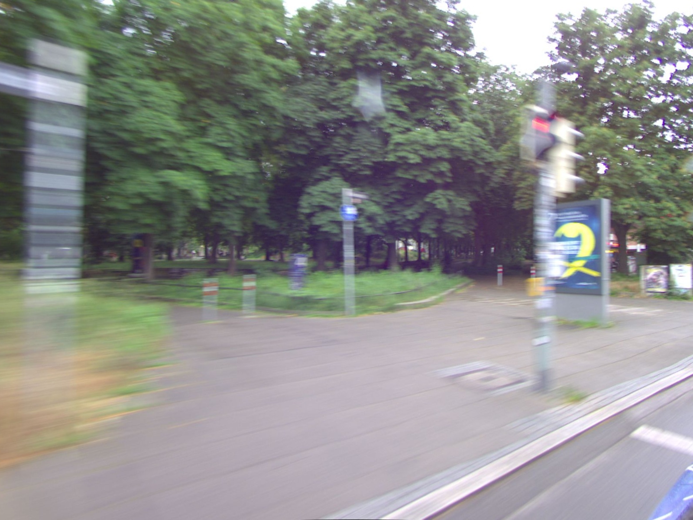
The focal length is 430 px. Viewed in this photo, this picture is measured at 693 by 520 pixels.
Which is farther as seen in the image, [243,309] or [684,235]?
[684,235]

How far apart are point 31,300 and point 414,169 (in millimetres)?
17404

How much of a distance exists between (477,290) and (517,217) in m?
16.7

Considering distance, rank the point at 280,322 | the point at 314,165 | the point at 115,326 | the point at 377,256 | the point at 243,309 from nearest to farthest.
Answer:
the point at 115,326 < the point at 280,322 < the point at 243,309 < the point at 314,165 < the point at 377,256

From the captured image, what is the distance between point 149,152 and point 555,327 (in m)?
14.2

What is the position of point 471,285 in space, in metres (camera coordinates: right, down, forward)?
(5.75, 1.13, 19.58)

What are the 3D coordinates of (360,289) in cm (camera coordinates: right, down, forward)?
(38, 79, 1204)

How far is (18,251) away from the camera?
1855 inches

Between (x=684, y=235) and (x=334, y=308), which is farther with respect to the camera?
(x=684, y=235)

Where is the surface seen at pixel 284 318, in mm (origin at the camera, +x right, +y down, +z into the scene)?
(-1444, 1311, 10126)

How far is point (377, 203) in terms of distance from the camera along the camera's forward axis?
2210cm

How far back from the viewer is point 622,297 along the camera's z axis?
48.0ft

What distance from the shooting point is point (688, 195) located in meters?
18.6

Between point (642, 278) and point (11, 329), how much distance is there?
20.7 metres

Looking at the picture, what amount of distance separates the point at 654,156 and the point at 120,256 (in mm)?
41696

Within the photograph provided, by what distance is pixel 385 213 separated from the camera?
71.7ft

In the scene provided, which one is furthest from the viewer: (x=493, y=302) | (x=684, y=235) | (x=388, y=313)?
(x=684, y=235)

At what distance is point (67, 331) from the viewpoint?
225 inches

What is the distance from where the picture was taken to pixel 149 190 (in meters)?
14.3

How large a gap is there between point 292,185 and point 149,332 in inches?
782

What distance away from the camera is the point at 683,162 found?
1734cm

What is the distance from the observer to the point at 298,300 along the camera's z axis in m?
12.0

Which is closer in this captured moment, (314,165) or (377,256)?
(314,165)
